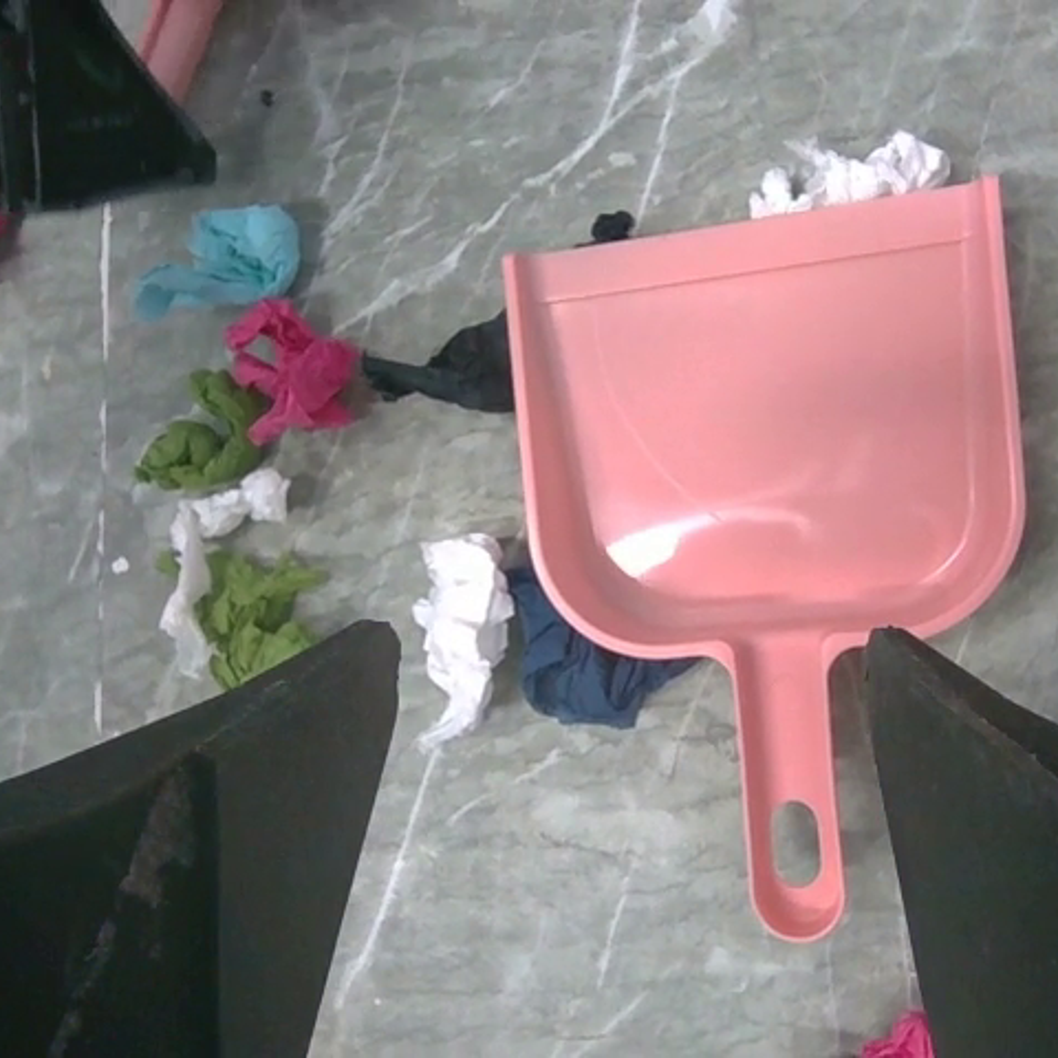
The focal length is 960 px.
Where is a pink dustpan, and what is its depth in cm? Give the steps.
Location: (765, 362)
Edge pixels: (750, 222), (815, 938)
Span in pixels = √((815 − 750)² + (938 − 222)²) = 719 px
True span ≈ 20.4 cm
Depth = focal length × true span / span in pixels = 960 × 20.4 / 719 = 27.2 cm
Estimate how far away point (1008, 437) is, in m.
0.257
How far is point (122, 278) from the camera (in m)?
0.352
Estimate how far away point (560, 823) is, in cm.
30.9
